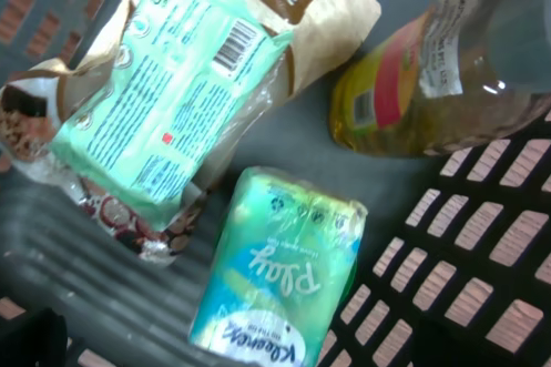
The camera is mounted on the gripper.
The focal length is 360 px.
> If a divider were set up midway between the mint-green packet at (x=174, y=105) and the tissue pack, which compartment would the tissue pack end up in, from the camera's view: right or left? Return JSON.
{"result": "right"}
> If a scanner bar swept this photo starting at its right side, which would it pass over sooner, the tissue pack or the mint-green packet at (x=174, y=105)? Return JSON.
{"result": "the tissue pack"}
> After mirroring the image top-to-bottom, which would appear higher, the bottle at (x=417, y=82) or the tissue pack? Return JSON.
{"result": "the tissue pack"}
